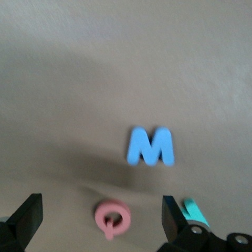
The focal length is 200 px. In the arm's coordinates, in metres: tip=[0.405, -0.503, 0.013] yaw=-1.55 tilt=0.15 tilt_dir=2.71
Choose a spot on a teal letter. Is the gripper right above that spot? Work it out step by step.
Teal letter: at (194, 212)
Where the gripper would land: (105, 190)
Offset right in the image ~ 0.079 m
Offset up in the image ~ -0.016 m
Image right, in the arm's axes = (cos(yaw), sin(yaw)) = (cos(-1.55), sin(-1.55)) = (0.021, -1.000)
Image up, in the arm's axes = (-sin(yaw), cos(yaw)) = (1.000, 0.021)
Move = offset right * image right + offset up * image up = 0.079 * (0.021, -1.000) + (-0.016) * (1.000, 0.021) = (-0.014, -0.079) m
Goal = tip + move = (0.405, -0.503) + (-0.014, -0.079) = (0.391, -0.582) m
Length of the move = sqrt((-0.014)**2 + (-0.079)**2) = 0.080 m
Lined up (within 0.02 m)? 0.080 >= 0.02, so no
